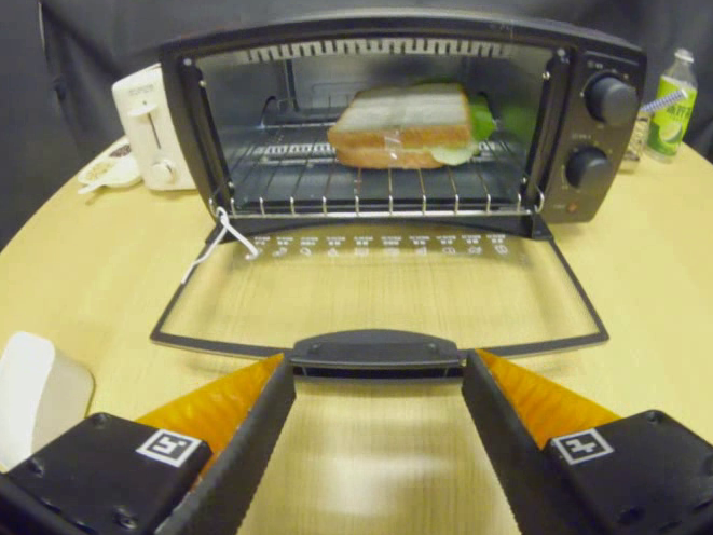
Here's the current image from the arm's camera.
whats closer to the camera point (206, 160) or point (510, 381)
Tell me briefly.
I'd say point (510, 381).
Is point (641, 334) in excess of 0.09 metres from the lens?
Yes
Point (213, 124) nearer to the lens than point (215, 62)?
No
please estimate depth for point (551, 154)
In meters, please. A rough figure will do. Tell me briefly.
Maybe 0.20 metres.
